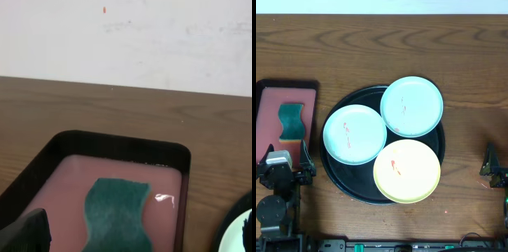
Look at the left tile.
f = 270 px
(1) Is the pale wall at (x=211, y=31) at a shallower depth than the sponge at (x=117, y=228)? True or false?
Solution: False
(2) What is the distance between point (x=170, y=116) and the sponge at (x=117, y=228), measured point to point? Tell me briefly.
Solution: Just about 29.1 centimetres.
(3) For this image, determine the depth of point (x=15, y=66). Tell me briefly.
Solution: 66.8 centimetres from the camera.
